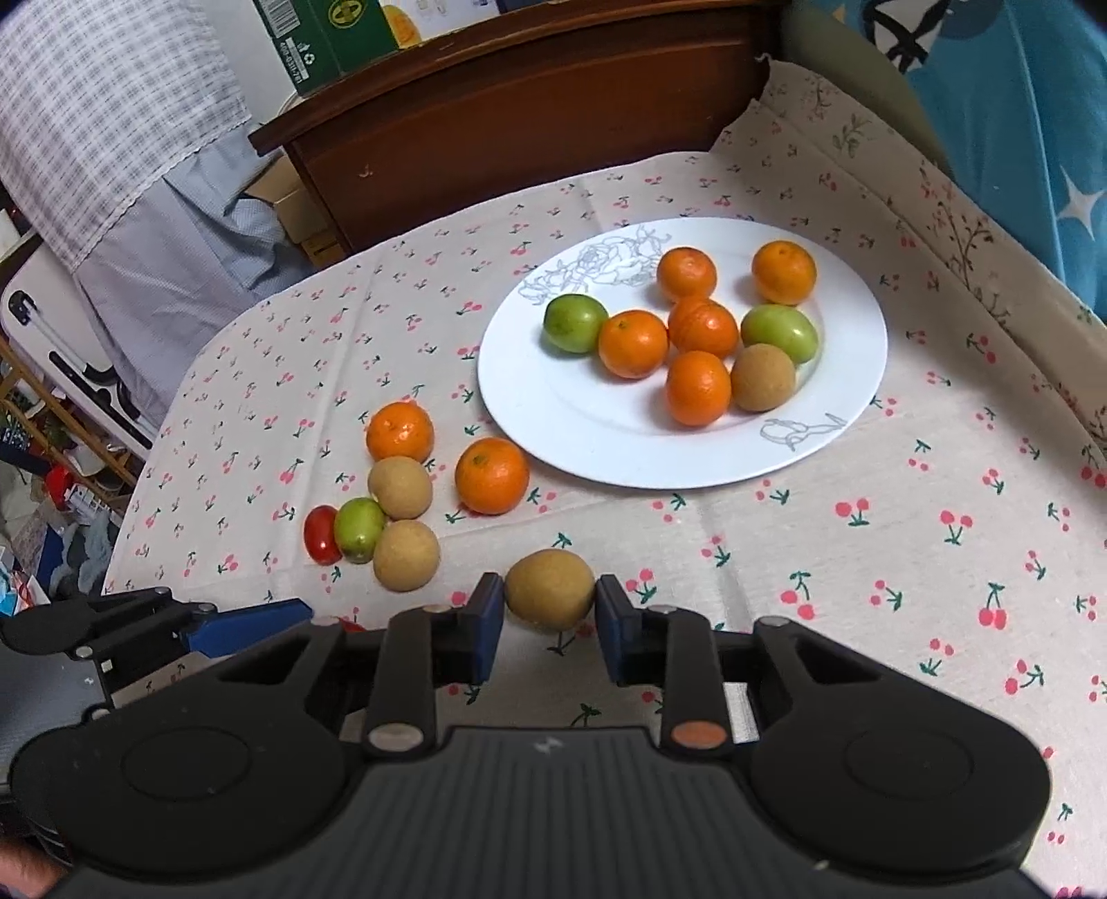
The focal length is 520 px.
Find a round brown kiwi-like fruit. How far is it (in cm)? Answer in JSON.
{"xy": [551, 590], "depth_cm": 14.1}
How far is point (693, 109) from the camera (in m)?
0.34
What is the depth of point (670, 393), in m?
0.20
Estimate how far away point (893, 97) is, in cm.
16.7
